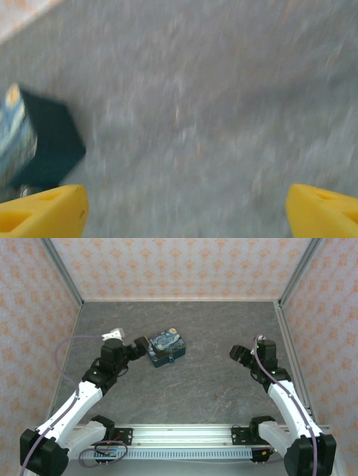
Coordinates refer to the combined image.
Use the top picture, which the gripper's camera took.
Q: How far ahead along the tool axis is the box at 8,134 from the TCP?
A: ~19.5 centimetres
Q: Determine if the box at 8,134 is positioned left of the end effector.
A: Yep
